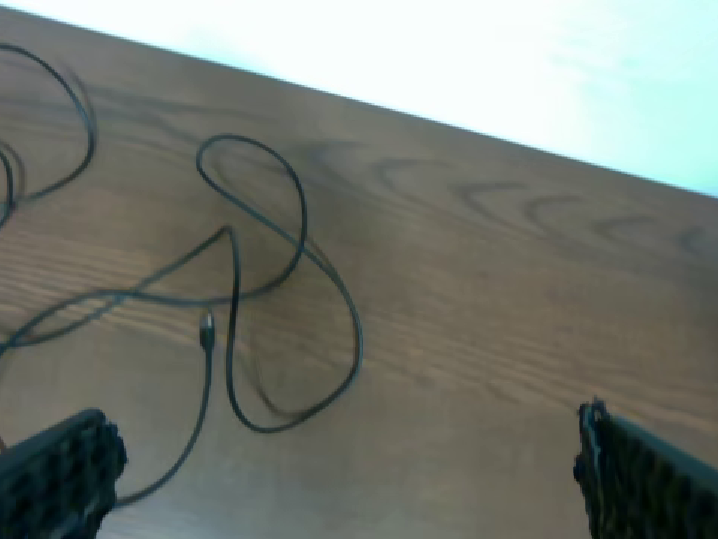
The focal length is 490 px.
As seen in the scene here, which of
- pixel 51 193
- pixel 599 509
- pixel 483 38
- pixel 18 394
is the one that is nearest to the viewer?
pixel 599 509

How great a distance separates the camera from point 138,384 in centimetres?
44.4

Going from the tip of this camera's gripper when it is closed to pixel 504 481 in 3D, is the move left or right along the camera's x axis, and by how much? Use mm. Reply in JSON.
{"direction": "right", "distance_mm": 148}

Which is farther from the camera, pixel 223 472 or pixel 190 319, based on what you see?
pixel 190 319

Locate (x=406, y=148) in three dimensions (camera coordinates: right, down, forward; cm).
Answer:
(5.9, -15.3, 61.9)

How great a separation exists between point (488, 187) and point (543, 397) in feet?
0.868

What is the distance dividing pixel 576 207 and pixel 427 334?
0.291m

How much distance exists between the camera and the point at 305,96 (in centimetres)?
61.4

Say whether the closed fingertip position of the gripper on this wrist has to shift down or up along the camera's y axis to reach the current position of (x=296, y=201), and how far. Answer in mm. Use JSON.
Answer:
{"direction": "up", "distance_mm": 111}

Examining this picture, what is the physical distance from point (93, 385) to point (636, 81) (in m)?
0.654

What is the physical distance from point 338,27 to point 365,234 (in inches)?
9.05

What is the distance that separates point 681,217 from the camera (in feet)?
2.251

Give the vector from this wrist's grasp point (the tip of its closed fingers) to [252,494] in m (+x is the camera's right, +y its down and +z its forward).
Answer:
(-0.094, 0.167, 0.335)

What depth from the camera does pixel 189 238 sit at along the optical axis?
0.508 meters

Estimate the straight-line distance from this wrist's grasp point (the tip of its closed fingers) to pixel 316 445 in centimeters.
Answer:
38.9

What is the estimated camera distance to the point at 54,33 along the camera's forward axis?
1.856 ft

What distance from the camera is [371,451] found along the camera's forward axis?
46.9 centimetres

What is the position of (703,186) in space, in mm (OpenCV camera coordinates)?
(499, -120, 701)

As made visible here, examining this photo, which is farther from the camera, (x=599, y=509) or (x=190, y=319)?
(x=190, y=319)

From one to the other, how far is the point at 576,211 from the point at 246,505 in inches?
20.82

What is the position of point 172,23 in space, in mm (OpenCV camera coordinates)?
(-215, -283, 553)

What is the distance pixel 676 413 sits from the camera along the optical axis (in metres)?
0.563

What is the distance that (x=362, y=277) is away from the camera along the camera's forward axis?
53.6cm

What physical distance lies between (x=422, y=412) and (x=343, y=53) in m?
0.412

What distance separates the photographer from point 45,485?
0.247 feet

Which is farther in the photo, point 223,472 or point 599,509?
point 223,472

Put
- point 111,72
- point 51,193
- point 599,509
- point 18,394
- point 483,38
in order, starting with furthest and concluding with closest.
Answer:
point 111,72 → point 483,38 → point 51,193 → point 18,394 → point 599,509
